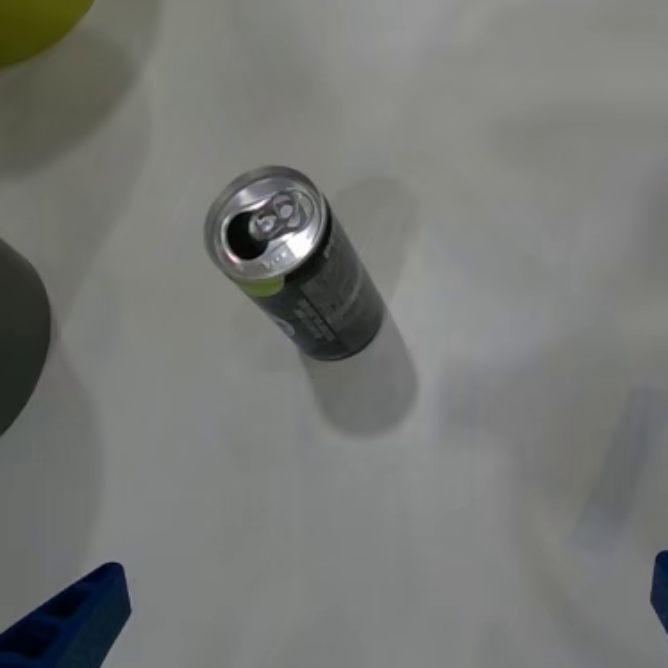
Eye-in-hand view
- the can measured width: 48 millimeters
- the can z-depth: 281 millimeters
